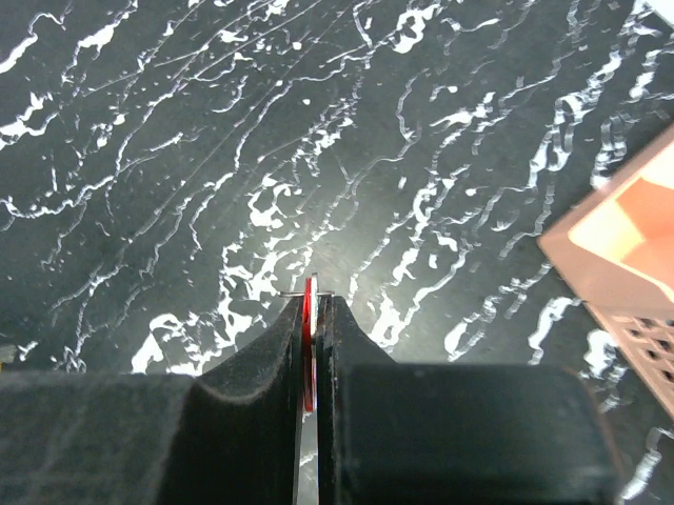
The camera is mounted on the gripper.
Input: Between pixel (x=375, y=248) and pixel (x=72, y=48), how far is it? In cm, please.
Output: 28.4
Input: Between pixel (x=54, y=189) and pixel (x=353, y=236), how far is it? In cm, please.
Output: 23.0
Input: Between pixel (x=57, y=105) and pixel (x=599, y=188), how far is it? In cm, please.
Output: 44.9
